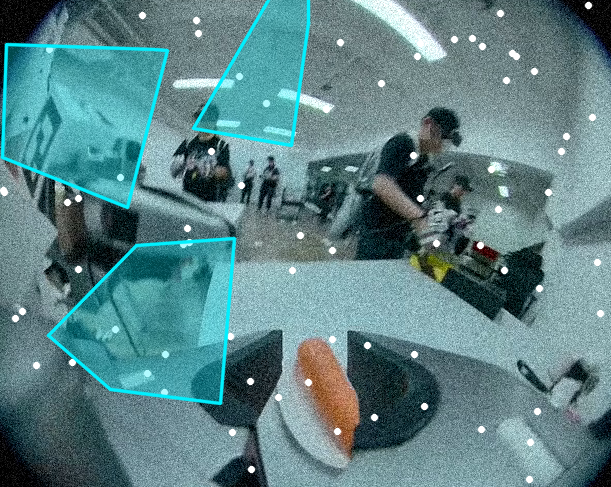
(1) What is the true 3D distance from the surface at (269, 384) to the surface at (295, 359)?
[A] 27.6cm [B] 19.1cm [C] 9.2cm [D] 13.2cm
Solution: [D] 13.2cm
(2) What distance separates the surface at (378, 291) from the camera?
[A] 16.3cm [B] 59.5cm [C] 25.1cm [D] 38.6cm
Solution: [D] 38.6cm
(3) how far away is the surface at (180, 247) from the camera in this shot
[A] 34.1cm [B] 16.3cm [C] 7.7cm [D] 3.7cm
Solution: [C] 7.7cm
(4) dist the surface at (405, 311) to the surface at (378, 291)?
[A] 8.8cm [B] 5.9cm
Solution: [A] 8.8cm
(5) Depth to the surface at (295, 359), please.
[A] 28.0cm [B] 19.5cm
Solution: [B] 19.5cm
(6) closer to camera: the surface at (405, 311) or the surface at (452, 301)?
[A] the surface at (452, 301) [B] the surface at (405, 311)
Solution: [B] the surface at (405, 311)
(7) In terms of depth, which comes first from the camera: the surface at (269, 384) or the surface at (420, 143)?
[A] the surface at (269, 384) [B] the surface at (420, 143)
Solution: [A] the surface at (269, 384)
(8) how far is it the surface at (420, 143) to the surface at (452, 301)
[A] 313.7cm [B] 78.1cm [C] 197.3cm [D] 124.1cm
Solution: [B] 78.1cm
